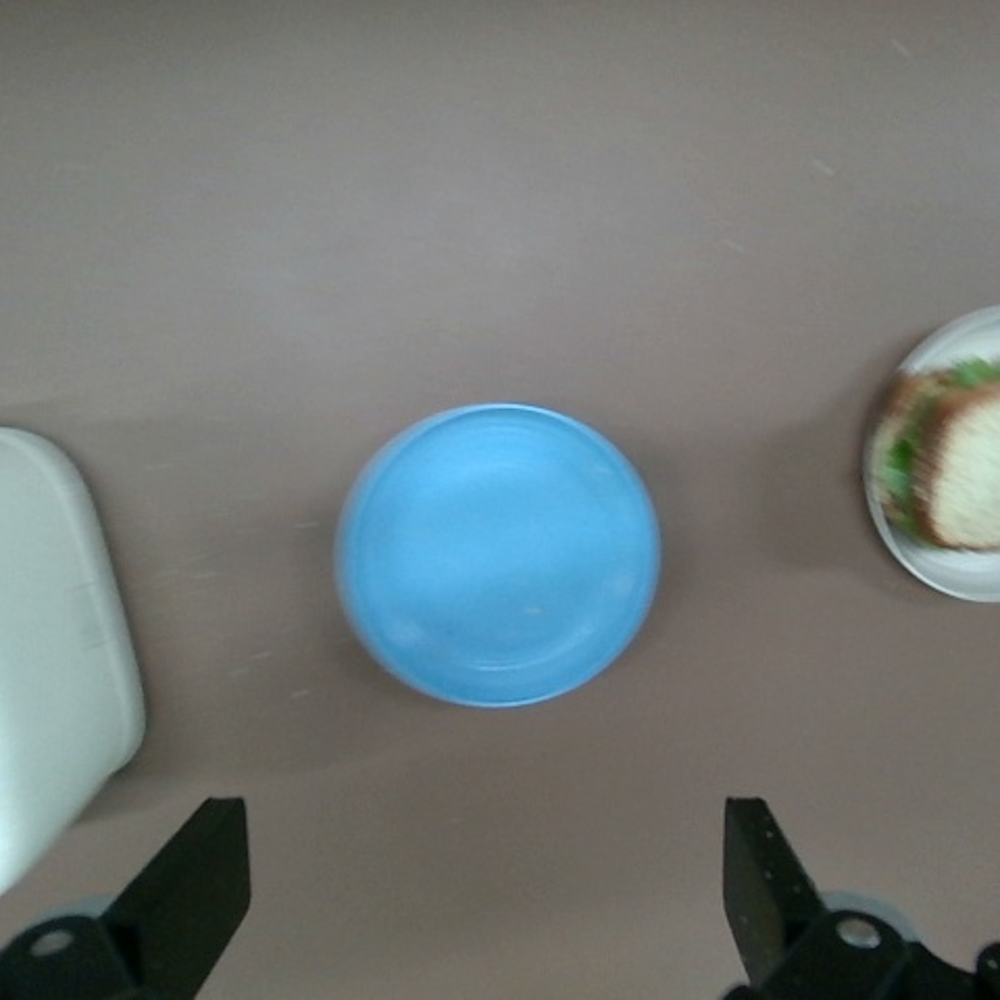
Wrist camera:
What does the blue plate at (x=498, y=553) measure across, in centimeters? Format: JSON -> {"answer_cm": 20.6}
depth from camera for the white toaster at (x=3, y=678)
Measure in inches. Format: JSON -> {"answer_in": 15.0}
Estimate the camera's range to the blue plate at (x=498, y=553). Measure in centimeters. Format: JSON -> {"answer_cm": 53.2}
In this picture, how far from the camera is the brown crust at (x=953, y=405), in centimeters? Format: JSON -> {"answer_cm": 46.9}
